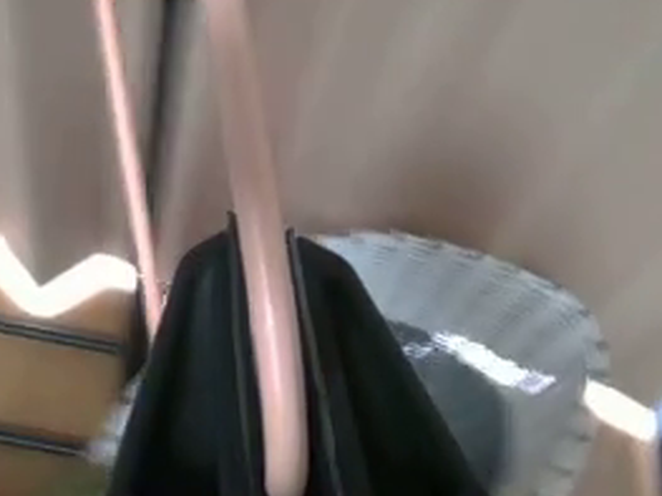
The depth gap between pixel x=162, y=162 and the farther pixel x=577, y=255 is 7.0 in.
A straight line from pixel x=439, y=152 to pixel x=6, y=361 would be 25.0 in long.
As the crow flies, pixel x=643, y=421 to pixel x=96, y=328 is 32.7 in.
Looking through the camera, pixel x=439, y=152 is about 36.8 in away.
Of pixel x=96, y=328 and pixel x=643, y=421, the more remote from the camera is pixel x=643, y=421.
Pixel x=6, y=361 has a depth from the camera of 42.4 in.
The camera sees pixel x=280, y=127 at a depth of 35.1 in.
